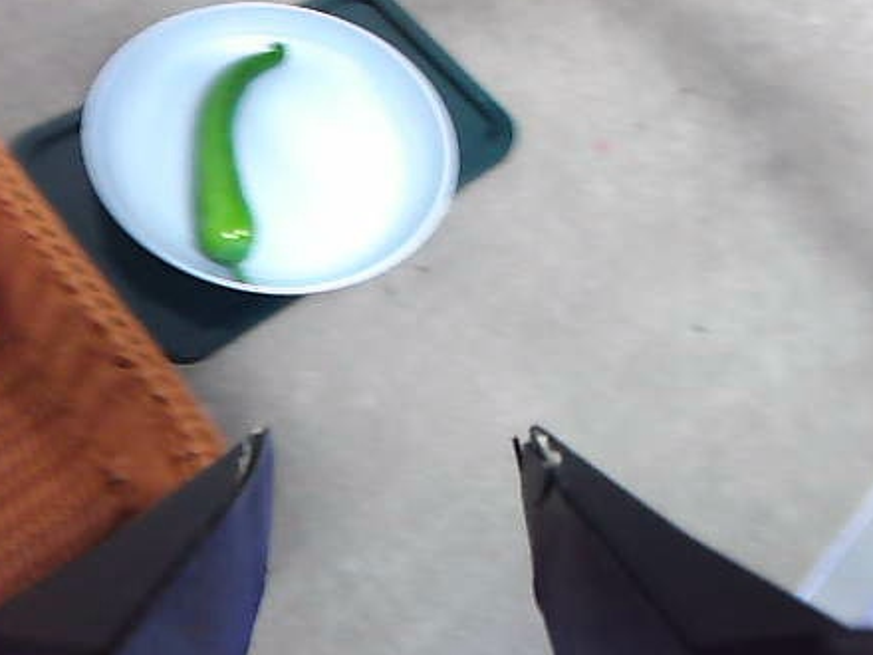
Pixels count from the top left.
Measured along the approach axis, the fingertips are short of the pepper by 360 mm.
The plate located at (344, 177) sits 395 mm from the gripper's fingertips.
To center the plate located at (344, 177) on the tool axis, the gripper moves 32 mm left and 56 mm down.
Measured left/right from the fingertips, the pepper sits 96 mm left.
